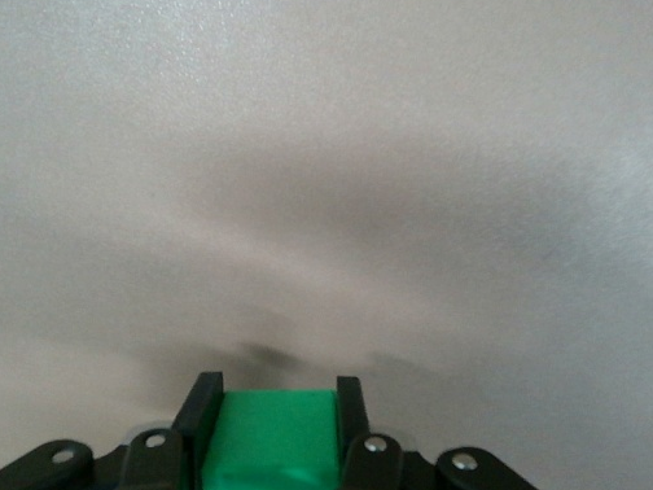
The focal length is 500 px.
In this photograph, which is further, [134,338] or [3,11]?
[134,338]

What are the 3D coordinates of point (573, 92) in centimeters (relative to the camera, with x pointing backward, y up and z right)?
(-15.8, 4.8, 7.7)

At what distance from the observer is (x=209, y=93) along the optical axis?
0.159 meters

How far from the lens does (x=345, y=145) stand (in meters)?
0.163

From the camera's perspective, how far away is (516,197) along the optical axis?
16.8 centimetres

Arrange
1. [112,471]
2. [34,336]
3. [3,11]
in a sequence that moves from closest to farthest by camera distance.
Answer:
[112,471] < [3,11] < [34,336]

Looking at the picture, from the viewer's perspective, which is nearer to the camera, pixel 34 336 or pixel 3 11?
pixel 3 11

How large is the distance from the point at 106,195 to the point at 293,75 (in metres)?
0.075

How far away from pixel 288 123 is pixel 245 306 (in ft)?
0.215

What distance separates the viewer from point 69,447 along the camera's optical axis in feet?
0.362

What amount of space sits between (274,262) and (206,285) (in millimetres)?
26

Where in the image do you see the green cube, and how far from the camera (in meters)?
(270, 463), 0.125 meters

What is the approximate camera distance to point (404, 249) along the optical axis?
173 millimetres

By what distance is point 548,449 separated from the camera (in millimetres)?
191

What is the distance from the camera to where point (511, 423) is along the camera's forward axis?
189mm

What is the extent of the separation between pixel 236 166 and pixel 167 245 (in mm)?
37

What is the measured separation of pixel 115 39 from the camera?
15.4 centimetres

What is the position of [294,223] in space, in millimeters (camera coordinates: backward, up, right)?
(-171, 7, -11)
